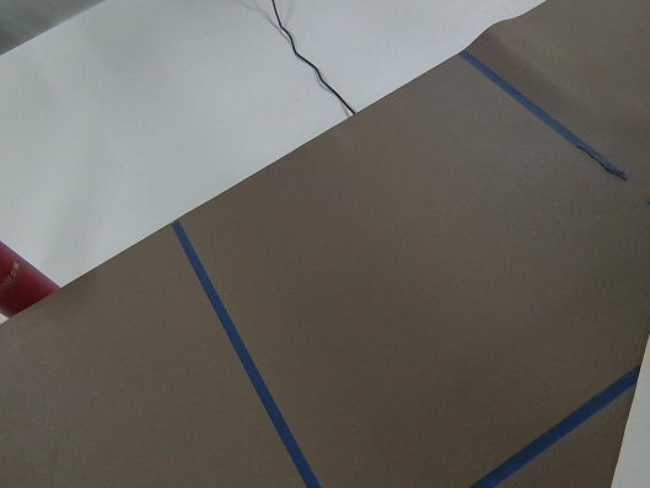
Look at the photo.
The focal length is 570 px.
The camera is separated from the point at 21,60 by 1075 mm.
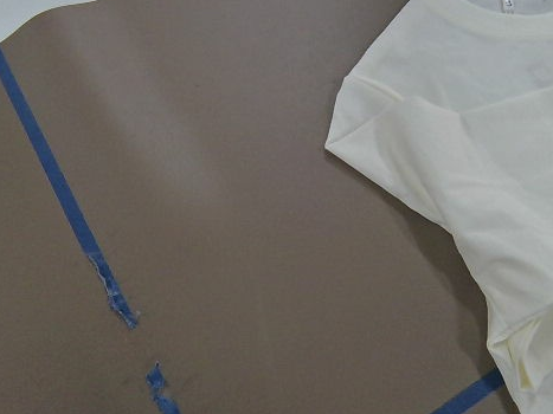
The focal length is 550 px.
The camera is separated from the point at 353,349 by 344 mm.
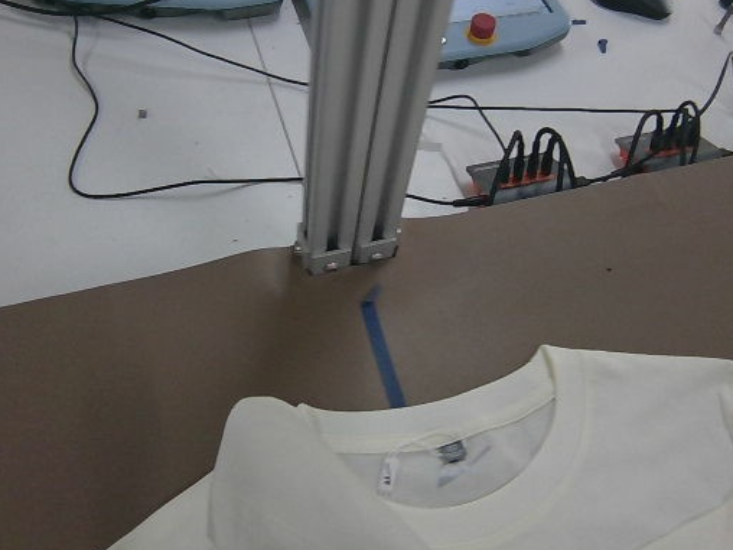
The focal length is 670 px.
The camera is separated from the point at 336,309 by 456 mm.
